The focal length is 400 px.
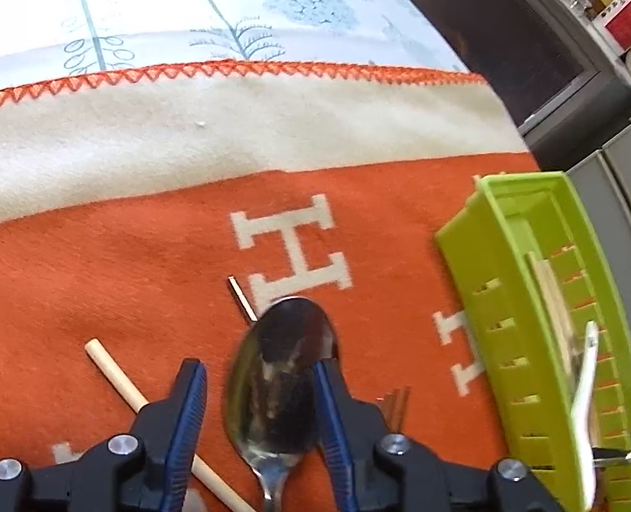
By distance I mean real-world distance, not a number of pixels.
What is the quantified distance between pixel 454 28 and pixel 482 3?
81 mm

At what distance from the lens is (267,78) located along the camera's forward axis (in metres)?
0.202

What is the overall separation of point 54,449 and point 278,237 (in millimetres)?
121

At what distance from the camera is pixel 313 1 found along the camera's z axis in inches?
10.81

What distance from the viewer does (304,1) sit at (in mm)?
269

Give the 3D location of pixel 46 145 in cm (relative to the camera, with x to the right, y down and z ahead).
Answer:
(-11.2, -4.8, 13.4)

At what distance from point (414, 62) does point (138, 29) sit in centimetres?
21.4

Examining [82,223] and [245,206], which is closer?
[82,223]

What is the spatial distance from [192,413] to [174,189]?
3.79 inches

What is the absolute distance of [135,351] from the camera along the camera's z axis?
0.124 meters

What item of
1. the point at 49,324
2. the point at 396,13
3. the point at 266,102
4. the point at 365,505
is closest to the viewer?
the point at 365,505

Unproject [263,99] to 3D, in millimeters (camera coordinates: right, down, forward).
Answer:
(-25, -82, 195)

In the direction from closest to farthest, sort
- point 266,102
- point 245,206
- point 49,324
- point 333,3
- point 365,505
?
point 365,505 < point 49,324 < point 245,206 < point 266,102 < point 333,3

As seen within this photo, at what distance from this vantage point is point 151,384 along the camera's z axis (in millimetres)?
123

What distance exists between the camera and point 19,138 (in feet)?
0.426

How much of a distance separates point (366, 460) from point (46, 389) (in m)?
0.105

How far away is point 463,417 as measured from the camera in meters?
0.175

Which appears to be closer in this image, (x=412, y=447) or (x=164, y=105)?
(x=412, y=447)

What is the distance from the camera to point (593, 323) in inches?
8.79

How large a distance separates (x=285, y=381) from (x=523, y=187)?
0.178 metres

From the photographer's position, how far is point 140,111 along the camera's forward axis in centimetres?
16.0

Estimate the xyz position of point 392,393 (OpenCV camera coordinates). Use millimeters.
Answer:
(35, 59, 163)

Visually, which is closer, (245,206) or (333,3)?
(245,206)
